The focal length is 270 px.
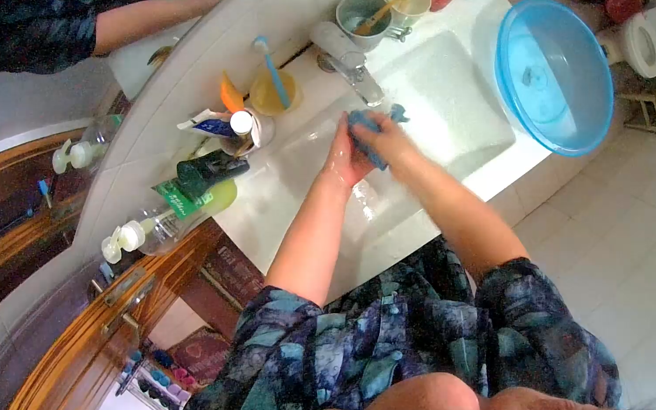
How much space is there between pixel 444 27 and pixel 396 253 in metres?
0.485

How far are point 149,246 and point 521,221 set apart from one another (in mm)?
1707

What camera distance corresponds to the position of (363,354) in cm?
24.1

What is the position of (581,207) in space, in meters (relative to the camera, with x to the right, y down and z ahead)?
(1.608, -0.022, 1.168)

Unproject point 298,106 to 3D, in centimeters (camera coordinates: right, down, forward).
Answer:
(-5.8, -18.6, 48.7)

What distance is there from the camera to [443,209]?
35.9 cm

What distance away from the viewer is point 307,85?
470 mm

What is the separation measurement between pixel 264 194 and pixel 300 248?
224mm

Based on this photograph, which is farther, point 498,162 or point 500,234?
point 498,162

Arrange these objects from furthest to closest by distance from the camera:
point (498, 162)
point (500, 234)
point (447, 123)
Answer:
point (447, 123)
point (498, 162)
point (500, 234)

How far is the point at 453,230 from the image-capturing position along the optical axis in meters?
0.352

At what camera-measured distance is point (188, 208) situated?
0.371 meters

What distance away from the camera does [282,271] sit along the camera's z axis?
1.189 ft

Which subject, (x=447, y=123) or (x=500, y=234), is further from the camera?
(x=447, y=123)

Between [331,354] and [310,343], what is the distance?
0.047 metres

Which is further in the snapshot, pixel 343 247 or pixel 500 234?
pixel 343 247

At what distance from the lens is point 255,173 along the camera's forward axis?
536 millimetres

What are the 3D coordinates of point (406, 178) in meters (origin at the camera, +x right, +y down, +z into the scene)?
(0.112, -0.039, 0.379)

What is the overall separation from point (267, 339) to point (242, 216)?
0.354 m

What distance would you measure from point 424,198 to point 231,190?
38.1 cm

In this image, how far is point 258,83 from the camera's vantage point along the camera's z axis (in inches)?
15.83

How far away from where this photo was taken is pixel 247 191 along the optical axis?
547 mm

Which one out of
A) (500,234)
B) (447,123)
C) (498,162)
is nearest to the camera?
(500,234)
